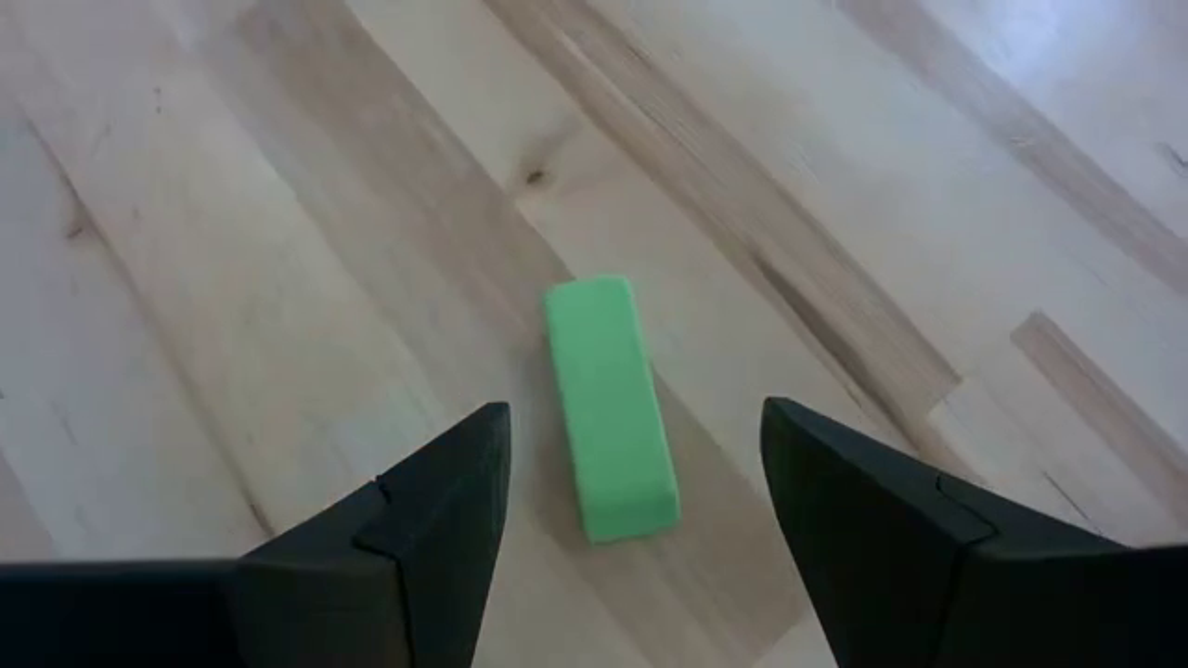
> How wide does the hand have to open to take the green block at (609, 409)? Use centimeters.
2.2 cm
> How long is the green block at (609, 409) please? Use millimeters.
60 mm
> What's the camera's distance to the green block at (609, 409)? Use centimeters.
14.0 cm
